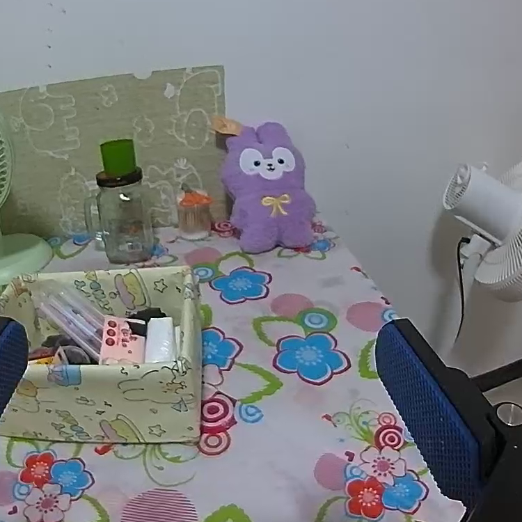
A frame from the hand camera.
Moving the purple plush rabbit over to the pale green cartoon-print fabric bin located at <82, 404> requires a horizontal shift in the frame to the left.
versus the pale green cartoon-print fabric bin located at <82, 404>, the purple plush rabbit in camera depth: farther
In image terms, the vertical direction the pale green cartoon-print fabric bin located at <82, 404> must move to reach the purple plush rabbit is up.
